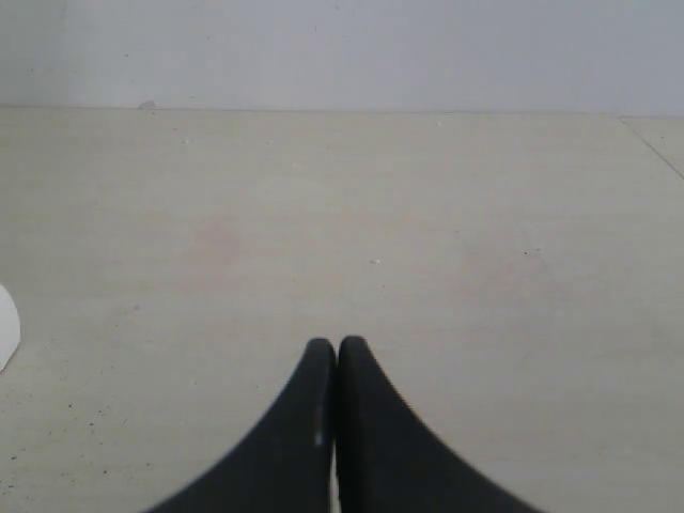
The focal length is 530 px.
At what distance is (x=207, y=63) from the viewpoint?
613mm

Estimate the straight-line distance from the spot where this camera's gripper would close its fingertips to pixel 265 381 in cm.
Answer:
21.9

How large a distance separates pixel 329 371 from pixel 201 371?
256 mm

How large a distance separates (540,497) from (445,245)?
211mm

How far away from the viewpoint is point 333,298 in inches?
15.18

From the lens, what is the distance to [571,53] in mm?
612

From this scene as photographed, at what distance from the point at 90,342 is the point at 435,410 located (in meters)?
0.226

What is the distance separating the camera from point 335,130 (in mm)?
615

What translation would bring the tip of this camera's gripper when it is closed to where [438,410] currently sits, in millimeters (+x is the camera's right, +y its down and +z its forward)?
(58, 74, 190)

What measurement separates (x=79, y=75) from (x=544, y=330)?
22.33 inches

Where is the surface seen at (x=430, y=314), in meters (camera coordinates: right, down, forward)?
(0.064, 0.059, 0.373)

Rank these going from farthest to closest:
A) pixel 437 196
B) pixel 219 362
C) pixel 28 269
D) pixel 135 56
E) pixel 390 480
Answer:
pixel 135 56 → pixel 437 196 → pixel 28 269 → pixel 219 362 → pixel 390 480

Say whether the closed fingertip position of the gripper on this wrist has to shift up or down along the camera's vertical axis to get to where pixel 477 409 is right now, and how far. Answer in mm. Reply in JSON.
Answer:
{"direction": "down", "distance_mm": 73}

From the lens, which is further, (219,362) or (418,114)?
(418,114)

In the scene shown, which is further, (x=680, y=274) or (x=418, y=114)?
(x=418, y=114)

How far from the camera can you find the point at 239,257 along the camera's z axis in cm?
42.4

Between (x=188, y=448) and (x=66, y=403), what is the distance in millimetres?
83

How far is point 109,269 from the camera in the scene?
410 mm

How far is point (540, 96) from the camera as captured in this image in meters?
0.645

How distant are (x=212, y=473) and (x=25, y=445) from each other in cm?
28.5

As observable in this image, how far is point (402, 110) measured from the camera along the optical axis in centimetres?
65.2

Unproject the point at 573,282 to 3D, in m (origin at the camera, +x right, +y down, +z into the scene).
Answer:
(0.177, 0.039, 0.403)

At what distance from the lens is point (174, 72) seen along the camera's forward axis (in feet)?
2.026

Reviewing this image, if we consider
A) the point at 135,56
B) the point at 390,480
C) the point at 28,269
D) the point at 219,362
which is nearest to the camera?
the point at 390,480

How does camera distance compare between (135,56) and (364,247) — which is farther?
(135,56)

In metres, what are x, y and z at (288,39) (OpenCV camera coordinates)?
(-0.059, -0.217, 0.598)

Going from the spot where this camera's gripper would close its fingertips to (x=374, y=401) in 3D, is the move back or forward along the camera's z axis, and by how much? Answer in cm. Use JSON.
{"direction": "back", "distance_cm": 3.3}
